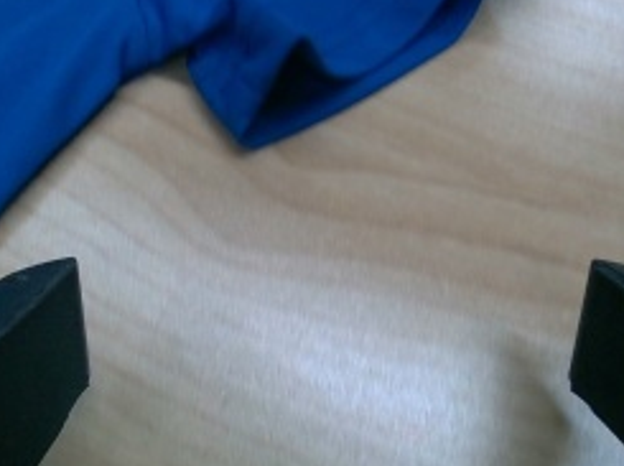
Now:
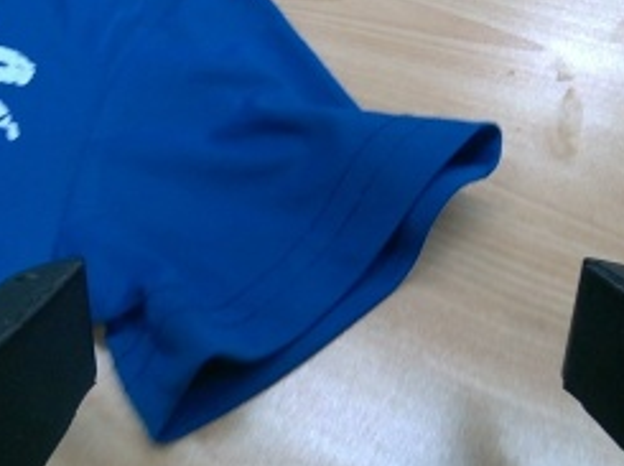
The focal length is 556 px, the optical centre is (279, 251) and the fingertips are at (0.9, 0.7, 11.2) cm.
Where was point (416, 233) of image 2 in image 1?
out of view
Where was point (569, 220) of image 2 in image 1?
out of view
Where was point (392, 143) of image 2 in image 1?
out of view
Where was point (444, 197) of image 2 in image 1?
out of view
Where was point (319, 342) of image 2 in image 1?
[388, 79]
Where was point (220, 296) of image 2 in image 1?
[306, 19]
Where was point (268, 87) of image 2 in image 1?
out of view
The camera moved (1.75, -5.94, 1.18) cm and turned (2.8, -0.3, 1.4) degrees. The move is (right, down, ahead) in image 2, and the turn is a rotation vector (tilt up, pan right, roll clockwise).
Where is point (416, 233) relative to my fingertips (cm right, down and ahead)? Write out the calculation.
Match in image 1: out of view, so can't triangulate
Estimated depth ≈ 13.6 cm
Right of the camera = (x − centre x) × depth / focal length = (416 − 279) × 13.6 / 556 = 3.4 cm
Down from the camera = (y − centre y) × depth / focal length = (233 − 251) × 13.6 / 556 = -0.4 cm
From the fingertips = (right, down, depth) − fingertips = (3.4, -0.4, 13.6) − (0.9, 0.7, 11.2) = (2.5, -1.1, 2.4) cm
Would the fingertips close on that exact spot? no
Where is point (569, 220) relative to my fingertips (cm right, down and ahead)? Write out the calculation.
Match in image 1: out of view, so can't triangulate
Estimated depth ≈ 14.9 cm
Right of the camera = (x − centre x) × depth / focal length = (569 − 279) × 14.9 / 556 = 7.8 cm
Down from the camera = (y − centre y) × depth / focal length = (220 − 251) × 14.9 / 556 = -0.8 cm
From the fingertips = (right, down, depth) − fingertips = (7.8, -0.8, 14.9) − (0.9, 0.7, 11.2) = (6.9, -1.5, 3.7) cm
Would the fingertips close on that exact spot? no
